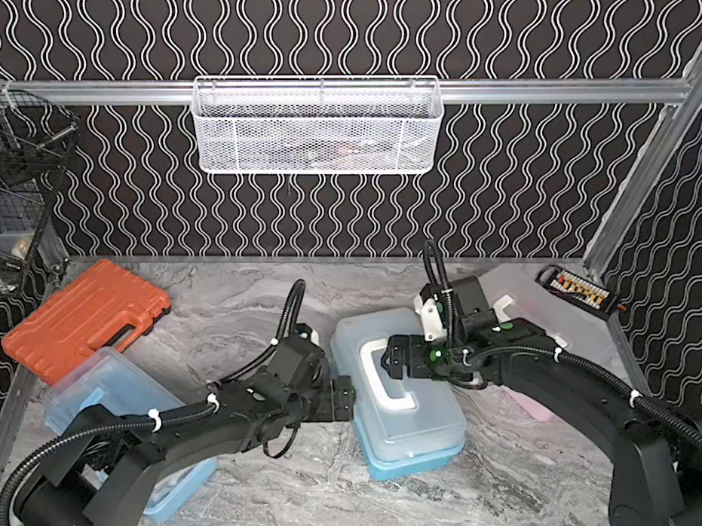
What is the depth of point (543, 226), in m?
1.203
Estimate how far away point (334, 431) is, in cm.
97.3
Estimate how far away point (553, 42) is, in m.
0.910
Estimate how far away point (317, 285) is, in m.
1.194
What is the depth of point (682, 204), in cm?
98.8
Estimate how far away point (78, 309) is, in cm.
107.2
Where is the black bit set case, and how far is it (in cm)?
(568, 285), 115.6 cm
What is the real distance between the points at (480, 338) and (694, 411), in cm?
23.1
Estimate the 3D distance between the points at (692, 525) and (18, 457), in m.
0.929
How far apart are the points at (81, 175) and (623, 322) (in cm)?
113.8
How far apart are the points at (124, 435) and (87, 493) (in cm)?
5.9
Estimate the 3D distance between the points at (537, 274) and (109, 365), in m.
0.880
